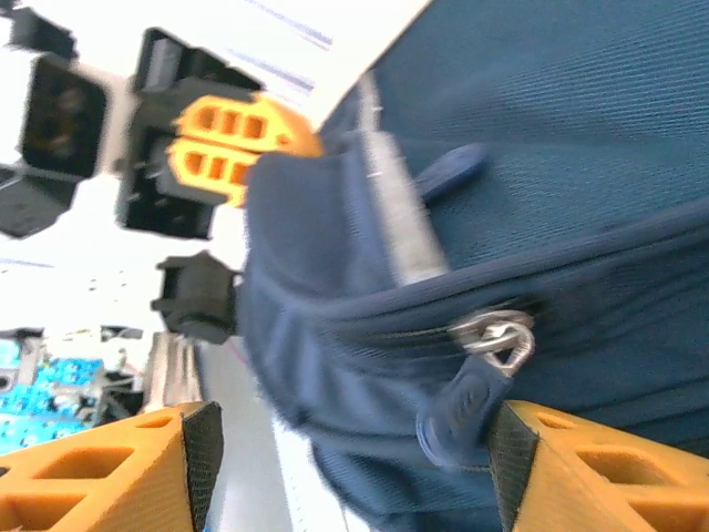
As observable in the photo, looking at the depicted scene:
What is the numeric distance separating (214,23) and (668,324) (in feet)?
2.246

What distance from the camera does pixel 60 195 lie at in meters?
0.284

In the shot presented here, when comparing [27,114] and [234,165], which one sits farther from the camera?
[234,165]

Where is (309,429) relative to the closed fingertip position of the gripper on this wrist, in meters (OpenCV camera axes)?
(-0.013, 0.013, 0.029)

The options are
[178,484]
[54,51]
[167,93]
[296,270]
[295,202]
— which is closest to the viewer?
[178,484]

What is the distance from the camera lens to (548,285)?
0.083 m

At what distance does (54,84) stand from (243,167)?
0.076 metres

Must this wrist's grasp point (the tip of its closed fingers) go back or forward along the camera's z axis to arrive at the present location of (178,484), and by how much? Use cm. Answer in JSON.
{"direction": "back", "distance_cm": 1.9}

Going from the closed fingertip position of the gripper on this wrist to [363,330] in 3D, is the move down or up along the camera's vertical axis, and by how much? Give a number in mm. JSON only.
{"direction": "up", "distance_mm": 20}

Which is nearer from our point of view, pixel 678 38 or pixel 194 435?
pixel 194 435

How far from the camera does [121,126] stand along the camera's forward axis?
21.4cm

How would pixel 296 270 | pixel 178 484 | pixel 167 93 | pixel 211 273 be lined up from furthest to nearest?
pixel 211 273 > pixel 167 93 > pixel 296 270 > pixel 178 484

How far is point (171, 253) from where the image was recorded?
1.665 feet

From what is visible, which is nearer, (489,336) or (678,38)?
(489,336)

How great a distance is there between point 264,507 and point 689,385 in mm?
500

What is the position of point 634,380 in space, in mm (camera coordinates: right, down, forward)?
(62, 26, 96)

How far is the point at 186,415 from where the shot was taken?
0.081 m

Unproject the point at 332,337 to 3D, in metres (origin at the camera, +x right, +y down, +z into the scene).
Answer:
(-0.004, 0.016, 0.096)

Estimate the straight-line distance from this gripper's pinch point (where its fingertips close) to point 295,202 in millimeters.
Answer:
72

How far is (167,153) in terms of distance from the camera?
0.206 m

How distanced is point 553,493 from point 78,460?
7.6cm

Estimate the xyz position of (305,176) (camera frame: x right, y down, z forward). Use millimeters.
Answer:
(-16, -30, 152)

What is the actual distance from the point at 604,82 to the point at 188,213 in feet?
0.666

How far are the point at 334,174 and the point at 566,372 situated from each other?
0.303ft

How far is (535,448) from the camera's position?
7.3 centimetres

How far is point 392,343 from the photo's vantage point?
92 mm

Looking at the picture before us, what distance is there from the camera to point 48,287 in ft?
1.418
